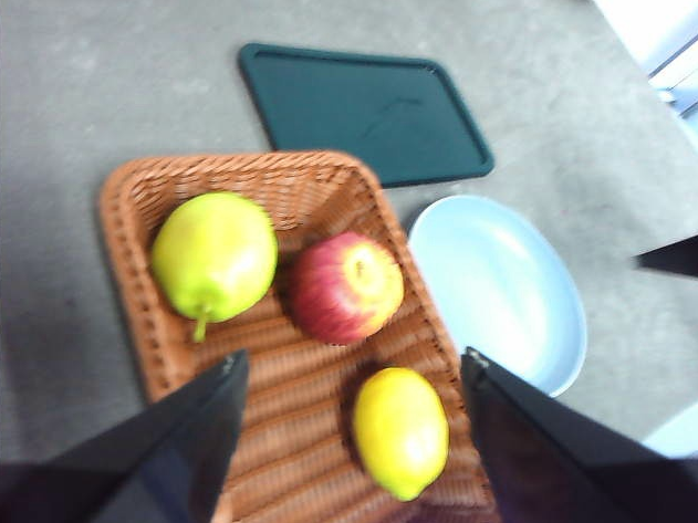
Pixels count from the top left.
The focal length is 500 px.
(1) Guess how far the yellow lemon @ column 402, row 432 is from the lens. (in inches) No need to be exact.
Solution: about 12 inches
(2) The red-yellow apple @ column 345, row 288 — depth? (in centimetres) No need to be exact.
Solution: about 31 centimetres
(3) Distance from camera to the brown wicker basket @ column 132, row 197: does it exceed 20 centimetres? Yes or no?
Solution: yes
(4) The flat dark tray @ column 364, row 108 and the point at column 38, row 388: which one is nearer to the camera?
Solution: the point at column 38, row 388
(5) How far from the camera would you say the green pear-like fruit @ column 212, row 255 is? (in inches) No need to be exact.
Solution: about 11 inches
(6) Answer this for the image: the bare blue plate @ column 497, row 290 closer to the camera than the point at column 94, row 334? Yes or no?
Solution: no
